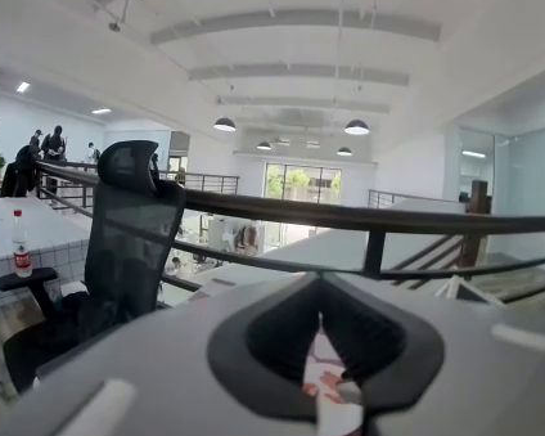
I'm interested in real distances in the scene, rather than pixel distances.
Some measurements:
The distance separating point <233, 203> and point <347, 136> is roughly 19 feet.
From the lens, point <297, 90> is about 14 feet away.
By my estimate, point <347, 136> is 18 feet from the camera.
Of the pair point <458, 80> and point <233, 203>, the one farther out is point <458, 80>.
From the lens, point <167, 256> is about 2 feet away.
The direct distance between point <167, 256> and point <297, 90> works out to 17 feet.
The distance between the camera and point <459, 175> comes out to 8 feet.
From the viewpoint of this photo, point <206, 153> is 18 feet away.
